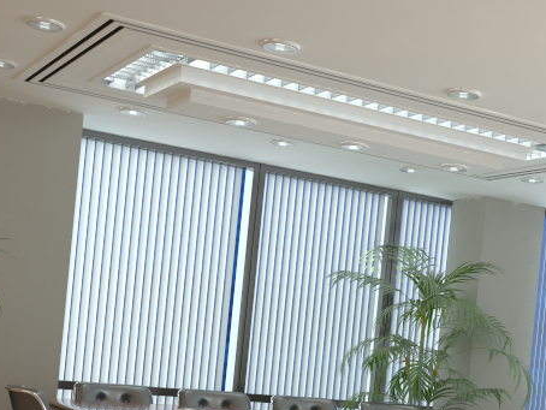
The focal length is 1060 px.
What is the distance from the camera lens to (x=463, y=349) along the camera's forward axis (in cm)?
1091

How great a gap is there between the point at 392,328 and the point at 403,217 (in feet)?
3.96

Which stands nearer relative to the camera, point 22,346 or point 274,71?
point 274,71

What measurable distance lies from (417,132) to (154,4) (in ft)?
8.84

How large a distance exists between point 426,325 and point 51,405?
4.85 meters

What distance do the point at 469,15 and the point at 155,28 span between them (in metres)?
1.88

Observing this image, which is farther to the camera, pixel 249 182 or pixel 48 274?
pixel 249 182

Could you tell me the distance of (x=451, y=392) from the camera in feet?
32.9

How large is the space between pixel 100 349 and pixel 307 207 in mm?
2566

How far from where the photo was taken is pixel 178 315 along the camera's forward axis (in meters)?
10.2

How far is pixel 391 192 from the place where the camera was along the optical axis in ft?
36.9

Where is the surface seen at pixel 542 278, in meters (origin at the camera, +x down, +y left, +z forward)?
(0.78, -2.94, 11.40)

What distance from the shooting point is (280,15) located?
19.3 ft

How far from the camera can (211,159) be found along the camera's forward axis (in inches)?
409

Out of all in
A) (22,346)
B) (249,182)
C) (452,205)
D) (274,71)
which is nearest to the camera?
(274,71)

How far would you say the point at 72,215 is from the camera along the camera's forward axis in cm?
909

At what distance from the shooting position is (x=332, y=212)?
11038 millimetres

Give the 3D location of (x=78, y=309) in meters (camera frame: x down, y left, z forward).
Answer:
(0.96, 1.77, 9.84)

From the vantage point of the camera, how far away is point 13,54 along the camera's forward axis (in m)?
7.48

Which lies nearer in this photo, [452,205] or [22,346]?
[22,346]

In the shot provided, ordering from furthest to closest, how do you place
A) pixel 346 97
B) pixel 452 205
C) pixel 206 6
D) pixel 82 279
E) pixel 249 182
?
1. pixel 452 205
2. pixel 249 182
3. pixel 82 279
4. pixel 346 97
5. pixel 206 6

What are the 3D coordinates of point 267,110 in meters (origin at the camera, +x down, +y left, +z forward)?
(-0.65, 0.03, 7.62)

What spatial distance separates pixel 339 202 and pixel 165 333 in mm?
2318
